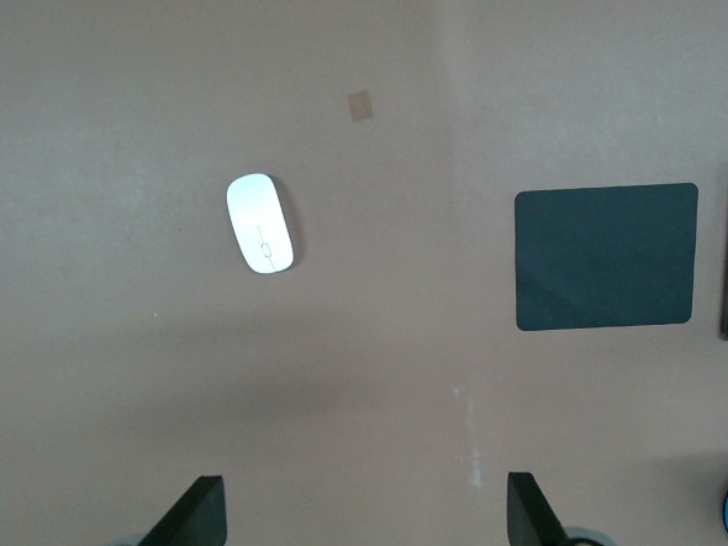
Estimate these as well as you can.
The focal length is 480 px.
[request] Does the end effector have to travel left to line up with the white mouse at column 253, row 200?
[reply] Yep
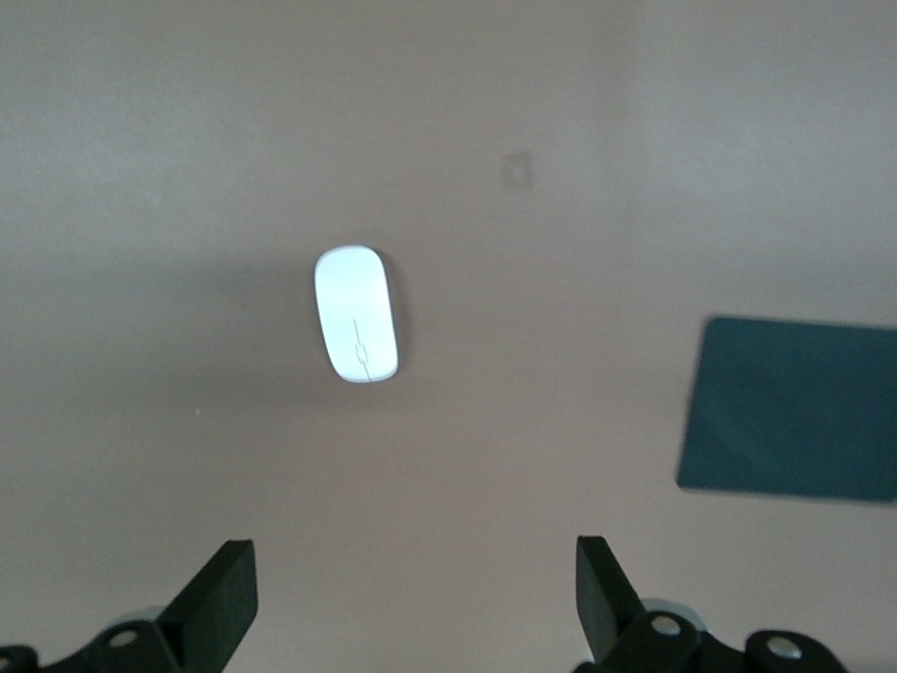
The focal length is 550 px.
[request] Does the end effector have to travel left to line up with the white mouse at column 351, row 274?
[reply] Yep
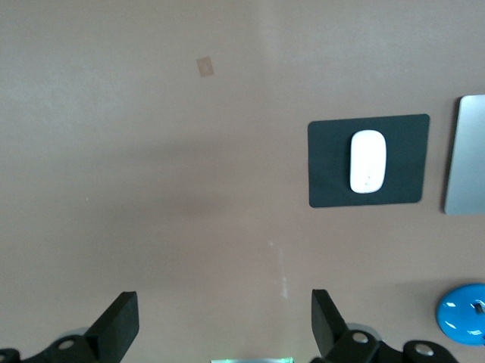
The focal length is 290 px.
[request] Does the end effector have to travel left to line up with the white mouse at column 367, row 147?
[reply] Nope
